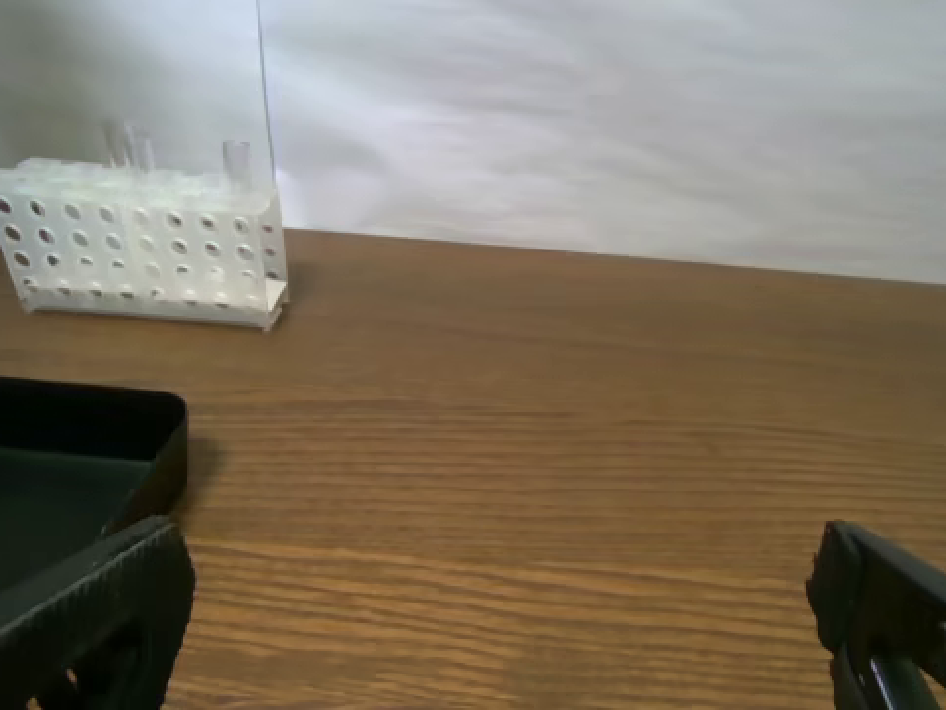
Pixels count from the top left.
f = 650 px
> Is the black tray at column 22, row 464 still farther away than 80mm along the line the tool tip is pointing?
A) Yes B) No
A
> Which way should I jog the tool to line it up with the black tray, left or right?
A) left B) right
A
